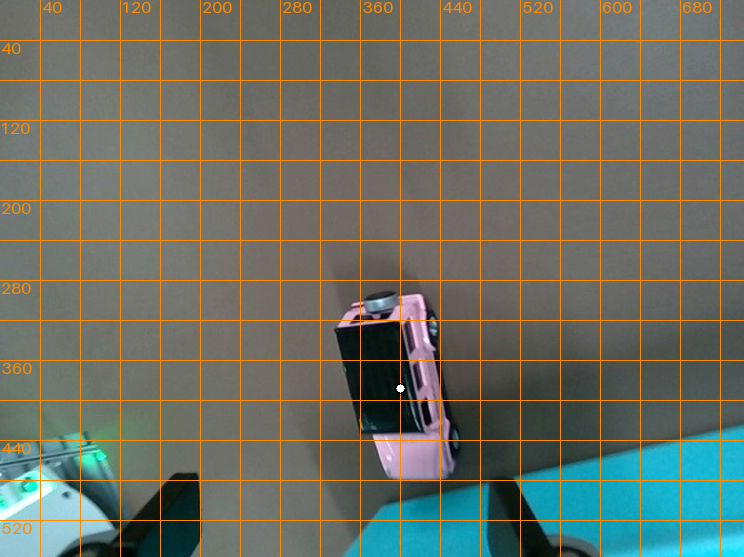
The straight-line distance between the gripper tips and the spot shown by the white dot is 13 centimetres.
